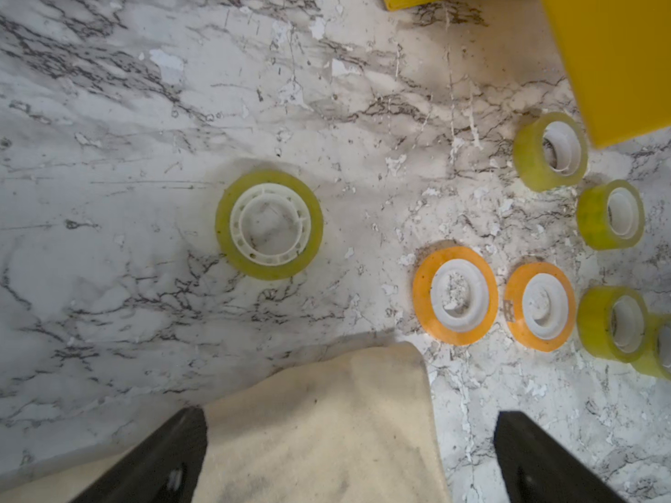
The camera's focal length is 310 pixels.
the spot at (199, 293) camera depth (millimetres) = 150
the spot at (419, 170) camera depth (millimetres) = 189
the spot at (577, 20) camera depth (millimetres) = 109
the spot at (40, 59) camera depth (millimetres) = 142
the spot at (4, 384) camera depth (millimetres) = 128
